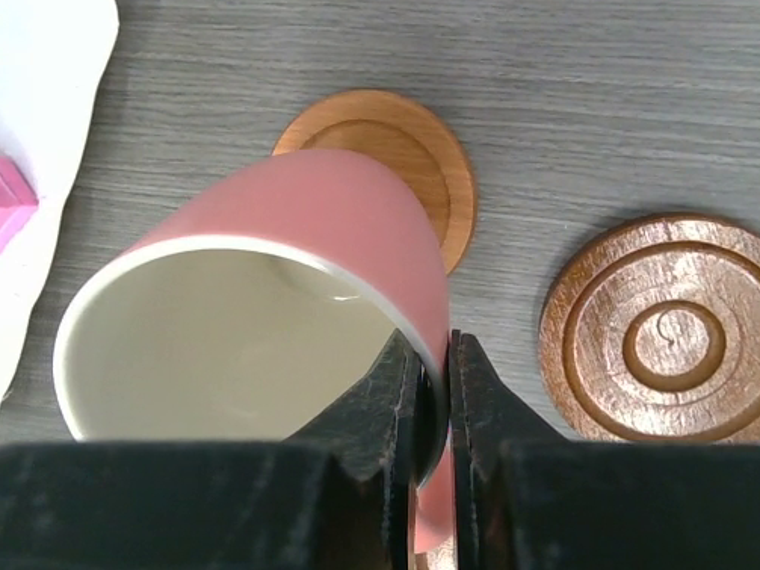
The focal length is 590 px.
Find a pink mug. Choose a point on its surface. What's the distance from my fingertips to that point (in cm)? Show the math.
Where the fingertips would meet: at (435, 341), depth ≈ 14.9 cm
Pink mug: at (278, 281), depth ≈ 19.2 cm
Ahead = object depth - fingertip depth = 19.2 - 14.9 = 4.3 cm
Right of the fingertips ≈ -5.2 cm
Down from the fingertips ≈ -1.4 cm
Straight-line distance = sqrt(ahead^2 + right^2 + down^2) = sqrt(4.3^2 + (-5.2)^2 + (-1.4)^2) = 6.9 cm
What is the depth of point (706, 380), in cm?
24.4
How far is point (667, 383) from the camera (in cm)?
24.7
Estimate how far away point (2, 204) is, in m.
0.241
